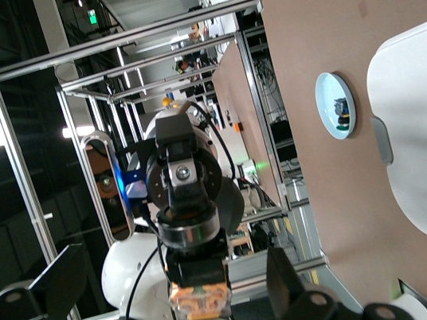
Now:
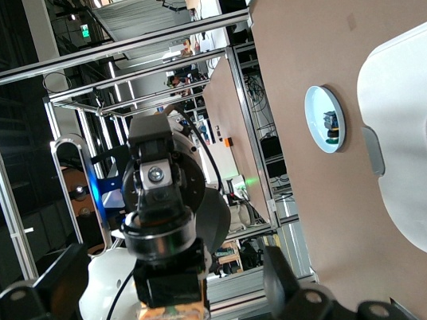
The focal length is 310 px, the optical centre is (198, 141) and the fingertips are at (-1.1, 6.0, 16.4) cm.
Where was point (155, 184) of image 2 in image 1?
[182, 181]
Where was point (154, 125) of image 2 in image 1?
[178, 126]
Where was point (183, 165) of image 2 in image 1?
[202, 159]
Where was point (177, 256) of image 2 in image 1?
[205, 245]
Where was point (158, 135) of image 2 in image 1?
[182, 137]
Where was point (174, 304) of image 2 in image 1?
[202, 285]
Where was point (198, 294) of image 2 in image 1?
[222, 276]
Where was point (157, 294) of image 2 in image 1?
[187, 277]
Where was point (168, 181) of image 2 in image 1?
[194, 178]
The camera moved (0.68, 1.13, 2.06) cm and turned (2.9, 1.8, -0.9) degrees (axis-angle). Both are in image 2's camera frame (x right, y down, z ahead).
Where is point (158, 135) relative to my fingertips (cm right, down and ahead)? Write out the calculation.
Same point in image 1: (182, 137)
Lens distortion: small
Corrected for the turn = (182, 137) rotated by (-2.9, -1.8, 0.9) degrees = (172, 152)
Shift in y = 152 − 135 = 17 px
Pixels from centre = 152 − 141 = 11 px
Depth = (focal length × move down − pixels from centre × move ahead) / shift = (310 × 1.13 − 11 × 2.06) / 17 = (350.3 − 22.66) / 17 = 327.64 / 17 = 19.3 cm
Right of the camera = (x − centre x) × depth / focal length = (158 − 198) × 19.3 / 310 = -2.5 cm
Down from the camera = (y − centre y) × depth / focal length = (135 − 141) × 19.3 / 310 = -0.4 cm
Offset = (right, down, depth) − fingertips = (-2.5, -0.4, 19.3) − (-1.1, 6.0, 16.4) = (-1.4, -6.4, 2.9) cm
If I closed now, would that point be between the fingertips? no
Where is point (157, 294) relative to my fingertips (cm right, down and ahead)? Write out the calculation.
Same point in image 1: (187, 277)
Lens distortion: small, but there's too little parallax to triangulate reliably
Depth ≈ 18.4 cm
Right of the camera = (x − centre x) × depth / focal length = (157 − 198) × 18.4 / 310 = -2.4 cm
Down from the camera = (y − centre y) × depth / focal length = (294 − 141) × 18.4 / 310 = 9.1 cm
Offset = (right, down, depth) − fingertips = (-2.4, 9.1, 18.4) − (-1.1, 6.0, 16.4) = (-1.3, 3.1, 2.0) cm
If I closed now, would that point be between the fingertips? no
